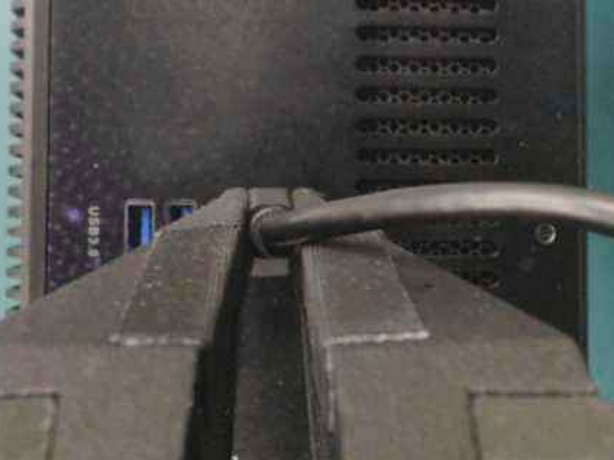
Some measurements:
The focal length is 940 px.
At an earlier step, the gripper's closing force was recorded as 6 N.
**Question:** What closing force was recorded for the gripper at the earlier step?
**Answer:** 6 N

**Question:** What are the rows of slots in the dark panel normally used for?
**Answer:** They normally allow air to pass through so that the device stays cool.

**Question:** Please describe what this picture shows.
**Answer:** The picture shows a dark two-fingered gripper holding the end of a black cable against a black device panel with ventilation slots and blue ports, on a teal surface.

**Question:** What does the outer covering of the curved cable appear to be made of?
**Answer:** It appears to be made of flexible rubber or plastic.

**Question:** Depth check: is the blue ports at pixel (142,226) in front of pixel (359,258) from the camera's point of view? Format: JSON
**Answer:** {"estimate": false}

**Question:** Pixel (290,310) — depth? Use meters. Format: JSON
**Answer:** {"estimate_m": 0.193}

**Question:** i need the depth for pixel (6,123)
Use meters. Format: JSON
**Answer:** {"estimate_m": 0.355}

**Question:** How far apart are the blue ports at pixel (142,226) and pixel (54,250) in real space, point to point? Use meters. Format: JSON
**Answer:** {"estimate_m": 0.018}

